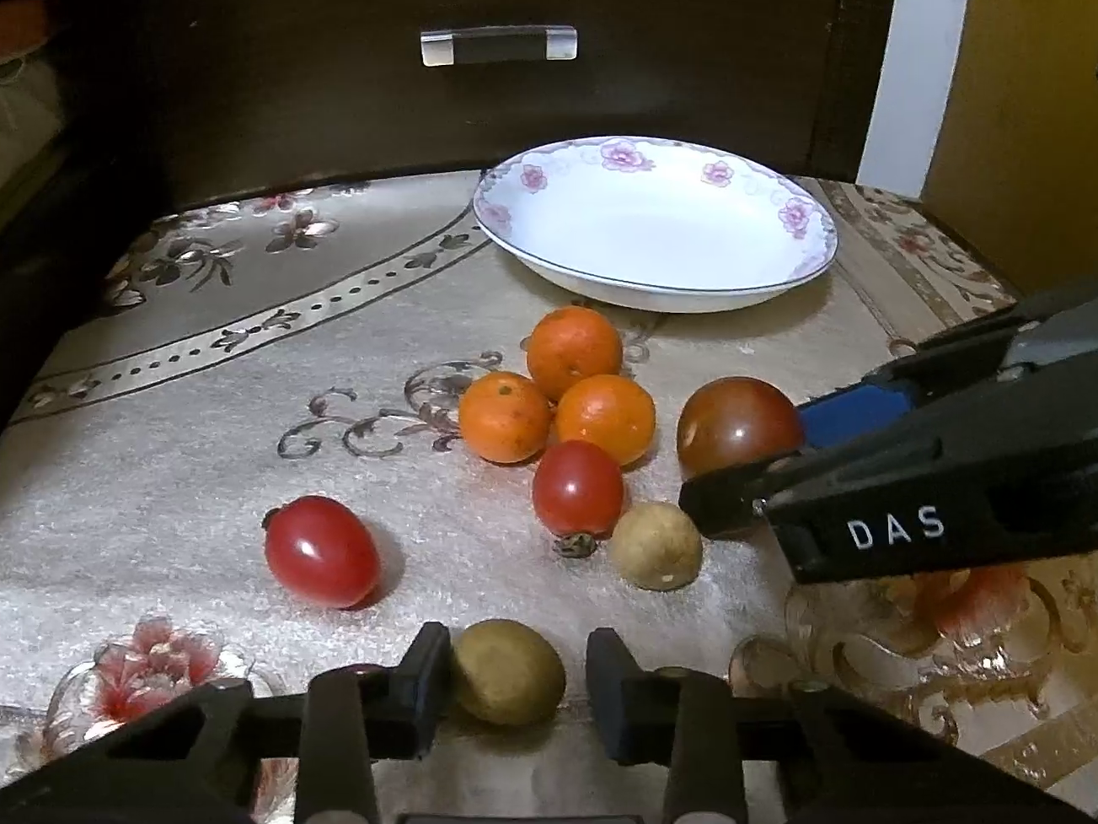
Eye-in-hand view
Operator: Measure the straight-line distance from the handle at [499, 45] to the red cherry tomato at [576, 488].
Robot: About 27.3 cm
Operator: For the red cherry tomato, is its width over 6.1 cm?
Robot: No
Operator: Not the pixel distance, the real one: how far is the tan longan at [508, 671] from the empty white flowered plate at [800, 217]?
Robot: About 27.7 cm
Operator: The handle is how far from the camera?
Robot: About 28.5 cm
